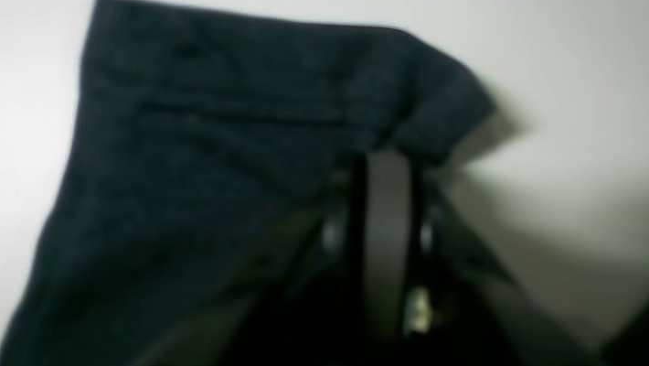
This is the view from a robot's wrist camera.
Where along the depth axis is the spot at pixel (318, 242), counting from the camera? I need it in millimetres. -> 98 mm
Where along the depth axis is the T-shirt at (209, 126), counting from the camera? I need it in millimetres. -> 133 mm
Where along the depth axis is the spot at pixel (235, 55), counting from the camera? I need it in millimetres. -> 131 mm
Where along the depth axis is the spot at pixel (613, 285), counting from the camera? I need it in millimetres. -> 124 mm
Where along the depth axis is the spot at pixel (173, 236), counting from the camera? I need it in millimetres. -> 131 mm
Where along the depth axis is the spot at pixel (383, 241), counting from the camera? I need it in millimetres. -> 100 mm
